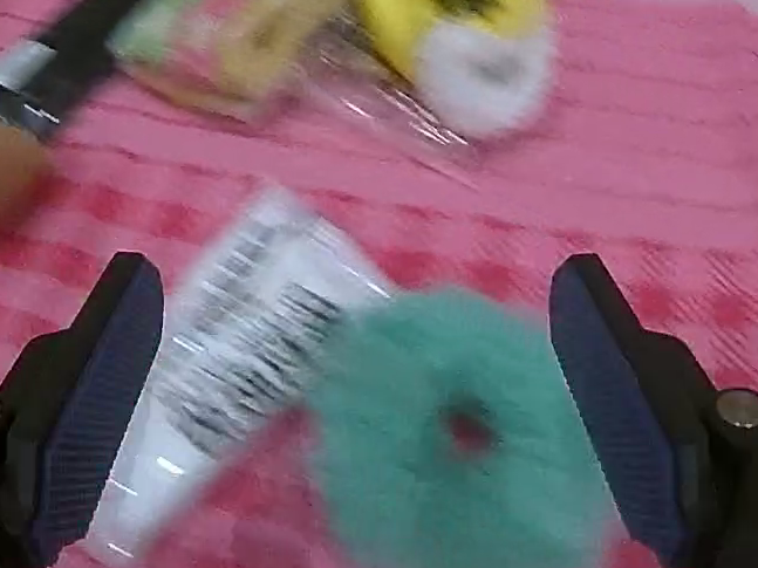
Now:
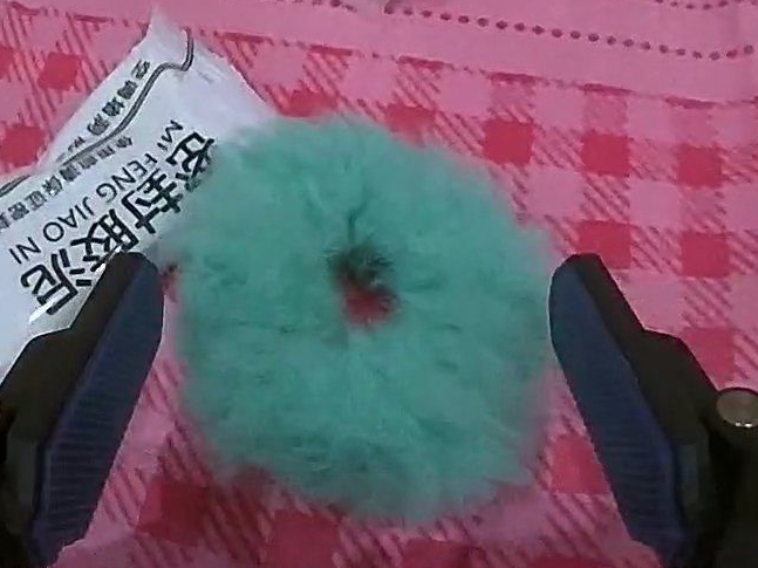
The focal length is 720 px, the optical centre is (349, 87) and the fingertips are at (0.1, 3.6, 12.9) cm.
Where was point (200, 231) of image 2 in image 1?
[334, 385]
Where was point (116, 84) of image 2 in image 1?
[236, 242]
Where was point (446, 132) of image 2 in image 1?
[524, 289]
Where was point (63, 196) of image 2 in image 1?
[204, 349]
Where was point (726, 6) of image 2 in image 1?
[754, 162]
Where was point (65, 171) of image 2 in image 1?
[201, 326]
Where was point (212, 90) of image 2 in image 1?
[330, 256]
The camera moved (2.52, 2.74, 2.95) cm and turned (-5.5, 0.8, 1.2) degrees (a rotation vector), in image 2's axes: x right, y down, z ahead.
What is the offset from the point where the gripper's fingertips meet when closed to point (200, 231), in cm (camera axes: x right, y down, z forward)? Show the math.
Match in image 1: (334, 385)
Lens distortion: noticeable, but triangulation still works here
Corrected for the turn = (334, 385) rotated by (5.5, -0.8, -1.2) degrees = (330, 307)
Parallax in x = 330 - 200 = 130 px
Pixels from centre = 330 - 349 = -19 px
Depth = (focal length * move right - pixels from centre * move ahead) / parallax = (720 * 2.52 - (-19) * 2.95) / 130 = (1814.4 - (-56.05)) / 130 = 1870.45 / 130 = 14.4 cm
Right of the camera: about -3.1 cm
Down from the camera: about 3.0 cm
Offset = (right, down, depth) - fingertips = (-3.1, 3.0, 14.4) - (0.1, 3.6, 12.9) = (-3.2, -0.6, 1.5) cm
Between the fingers? no
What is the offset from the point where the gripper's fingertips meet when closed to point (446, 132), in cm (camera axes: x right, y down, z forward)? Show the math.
Match in image 1: (524, 289)
Lens distortion: too large to triangulate
Depth by eye: about 17.9 cm
Right of the camera = (x - centre x) * depth / focal length = (446 - 349) * 17.9 / 720 = 2.4 cm
Down from the camera = (y - centre y) * depth / focal length = (132 - 87) * 17.9 / 720 = 1.1 cm
Offset = (right, down, depth) - fingertips = (2.4, 1.1, 17.9) - (0.1, 3.6, 12.9) = (2.3, -2.5, 5.0) cm
Between the fingers? no
